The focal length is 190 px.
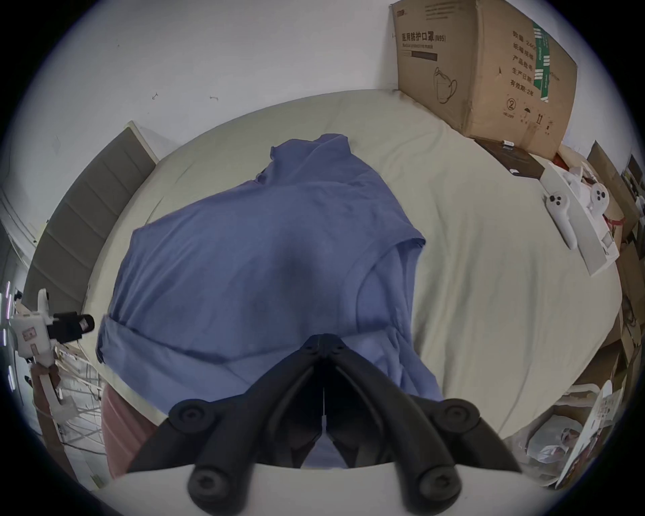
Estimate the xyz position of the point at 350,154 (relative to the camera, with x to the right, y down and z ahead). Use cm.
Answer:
(5.4, -20.0, 33.1)

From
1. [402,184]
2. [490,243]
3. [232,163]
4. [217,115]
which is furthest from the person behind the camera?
[217,115]

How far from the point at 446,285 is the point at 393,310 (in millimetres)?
72

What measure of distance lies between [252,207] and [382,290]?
0.242 metres

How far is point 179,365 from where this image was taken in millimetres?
169

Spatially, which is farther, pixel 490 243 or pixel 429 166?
pixel 429 166

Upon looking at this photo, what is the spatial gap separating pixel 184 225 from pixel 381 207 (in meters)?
0.356

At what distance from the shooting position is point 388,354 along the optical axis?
0.145 meters

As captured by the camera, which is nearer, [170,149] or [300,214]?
[300,214]

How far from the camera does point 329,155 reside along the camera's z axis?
329 millimetres

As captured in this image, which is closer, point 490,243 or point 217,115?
point 490,243

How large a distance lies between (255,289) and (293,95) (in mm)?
962

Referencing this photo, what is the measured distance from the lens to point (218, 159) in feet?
1.528

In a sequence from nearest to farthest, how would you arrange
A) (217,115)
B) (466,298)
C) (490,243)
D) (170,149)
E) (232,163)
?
(466,298) < (490,243) < (232,163) < (217,115) < (170,149)

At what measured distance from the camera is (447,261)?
19.6 centimetres

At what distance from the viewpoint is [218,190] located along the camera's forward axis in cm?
36.2

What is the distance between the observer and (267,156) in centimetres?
39.7

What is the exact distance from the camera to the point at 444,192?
0.251 meters

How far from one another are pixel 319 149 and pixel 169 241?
34.1cm

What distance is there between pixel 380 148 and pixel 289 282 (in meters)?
0.317

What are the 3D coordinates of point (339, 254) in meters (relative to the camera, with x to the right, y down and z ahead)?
(0.020, -0.005, 0.224)

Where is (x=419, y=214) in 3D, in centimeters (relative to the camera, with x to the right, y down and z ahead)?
(13.4, -6.1, 23.8)

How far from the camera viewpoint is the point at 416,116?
1.396ft
